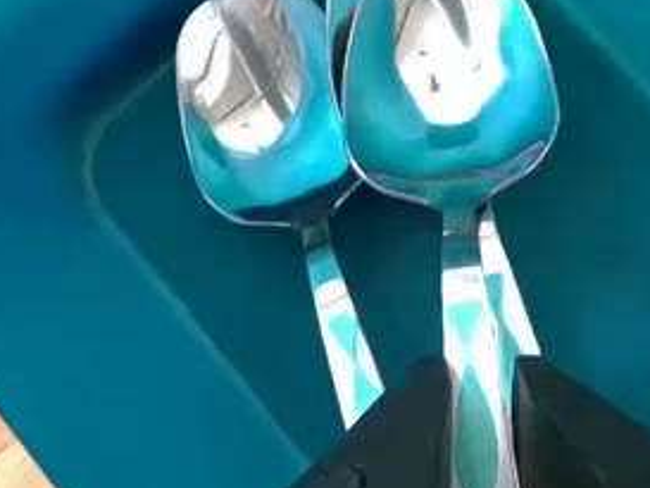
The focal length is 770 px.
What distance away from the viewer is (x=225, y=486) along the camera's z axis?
14.7 centimetres

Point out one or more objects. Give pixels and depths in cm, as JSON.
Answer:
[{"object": "silver spoon", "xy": [448, 74], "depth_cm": 12.0}]

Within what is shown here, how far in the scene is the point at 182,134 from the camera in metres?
0.18

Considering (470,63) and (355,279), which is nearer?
(470,63)

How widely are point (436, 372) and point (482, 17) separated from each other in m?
0.06

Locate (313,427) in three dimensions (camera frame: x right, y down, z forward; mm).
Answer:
(-2, 40, 168)

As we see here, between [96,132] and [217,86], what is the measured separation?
41 mm

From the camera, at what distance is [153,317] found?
0.567ft

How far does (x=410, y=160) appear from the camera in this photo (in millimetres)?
123

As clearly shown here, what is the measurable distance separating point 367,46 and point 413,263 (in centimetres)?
5.5

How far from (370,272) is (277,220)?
0.077ft

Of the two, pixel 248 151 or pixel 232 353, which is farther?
pixel 232 353

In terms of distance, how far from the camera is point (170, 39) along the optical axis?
177 millimetres

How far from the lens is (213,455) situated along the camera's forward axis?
152 millimetres

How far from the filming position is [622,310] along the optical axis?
0.513ft

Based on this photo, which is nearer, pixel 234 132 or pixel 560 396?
pixel 560 396

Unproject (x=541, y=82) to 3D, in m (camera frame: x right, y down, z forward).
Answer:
(0.035, -0.026, 0.120)

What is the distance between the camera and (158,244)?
178mm
